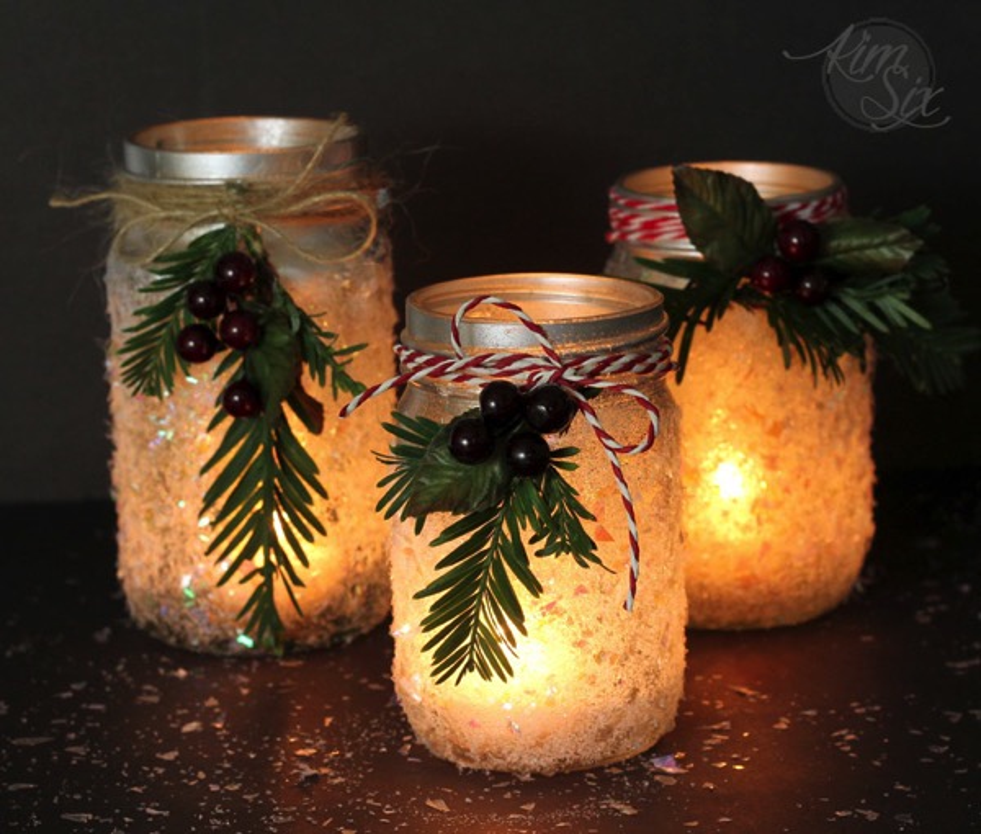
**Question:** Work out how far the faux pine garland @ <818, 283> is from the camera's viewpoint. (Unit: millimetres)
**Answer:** ~772 mm

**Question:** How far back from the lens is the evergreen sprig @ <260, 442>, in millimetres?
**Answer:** ~778 mm

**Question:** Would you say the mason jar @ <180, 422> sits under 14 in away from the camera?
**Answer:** no

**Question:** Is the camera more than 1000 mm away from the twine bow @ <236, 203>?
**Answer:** no

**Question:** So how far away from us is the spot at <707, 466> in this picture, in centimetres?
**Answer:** ~79.9 cm

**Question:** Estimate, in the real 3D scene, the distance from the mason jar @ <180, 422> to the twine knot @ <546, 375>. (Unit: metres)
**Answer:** ~0.147 m

